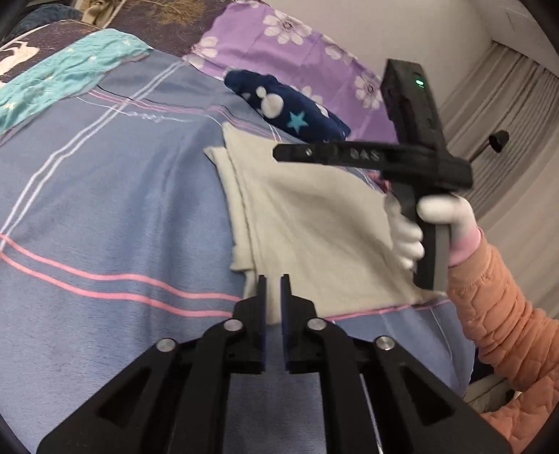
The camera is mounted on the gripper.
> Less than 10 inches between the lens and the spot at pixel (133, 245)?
yes
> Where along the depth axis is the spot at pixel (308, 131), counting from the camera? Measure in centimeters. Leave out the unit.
52.2
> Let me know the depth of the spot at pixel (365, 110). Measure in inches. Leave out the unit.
43.1
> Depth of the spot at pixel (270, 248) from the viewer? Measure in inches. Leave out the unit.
7.6
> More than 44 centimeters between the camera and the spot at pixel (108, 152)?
no
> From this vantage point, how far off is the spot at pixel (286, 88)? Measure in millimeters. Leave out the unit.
517
